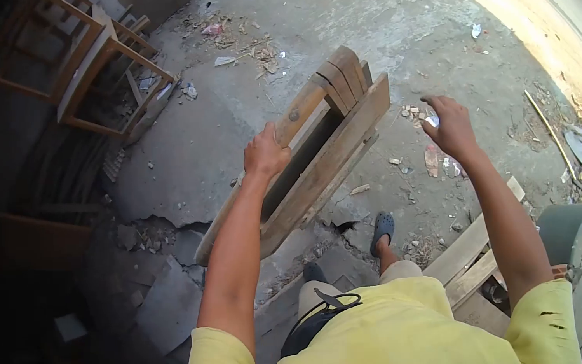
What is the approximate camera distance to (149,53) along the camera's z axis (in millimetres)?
1797

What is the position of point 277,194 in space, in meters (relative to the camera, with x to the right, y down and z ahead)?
(-0.038, 0.037, 0.704)

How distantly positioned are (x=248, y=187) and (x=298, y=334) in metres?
0.29

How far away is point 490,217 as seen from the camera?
0.911 feet

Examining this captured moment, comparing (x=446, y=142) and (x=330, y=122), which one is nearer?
(x=446, y=142)

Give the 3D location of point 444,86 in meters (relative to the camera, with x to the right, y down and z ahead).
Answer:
(0.949, -0.625, 1.222)

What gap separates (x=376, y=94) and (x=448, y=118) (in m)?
0.34

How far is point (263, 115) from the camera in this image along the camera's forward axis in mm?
1480

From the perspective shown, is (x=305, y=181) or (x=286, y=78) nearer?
(x=305, y=181)

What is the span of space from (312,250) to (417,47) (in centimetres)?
147.4

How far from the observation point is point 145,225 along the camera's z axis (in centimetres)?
179.2

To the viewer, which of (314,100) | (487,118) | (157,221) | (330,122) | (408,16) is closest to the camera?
(314,100)

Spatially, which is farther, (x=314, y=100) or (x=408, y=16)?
(x=408, y=16)

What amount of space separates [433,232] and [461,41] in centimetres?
139.9

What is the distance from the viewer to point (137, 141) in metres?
1.71

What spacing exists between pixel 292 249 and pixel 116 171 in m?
1.70

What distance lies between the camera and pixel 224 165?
150.5cm

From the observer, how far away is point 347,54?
44.5cm

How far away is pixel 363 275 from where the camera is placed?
1.22 m

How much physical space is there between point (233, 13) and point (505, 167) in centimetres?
244.0

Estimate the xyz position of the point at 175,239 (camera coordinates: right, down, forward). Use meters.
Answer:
(-0.912, 0.430, 1.712)

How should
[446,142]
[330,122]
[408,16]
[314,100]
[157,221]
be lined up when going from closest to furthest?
1. [446,142]
2. [314,100]
3. [330,122]
4. [408,16]
5. [157,221]

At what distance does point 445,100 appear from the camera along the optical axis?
367 mm
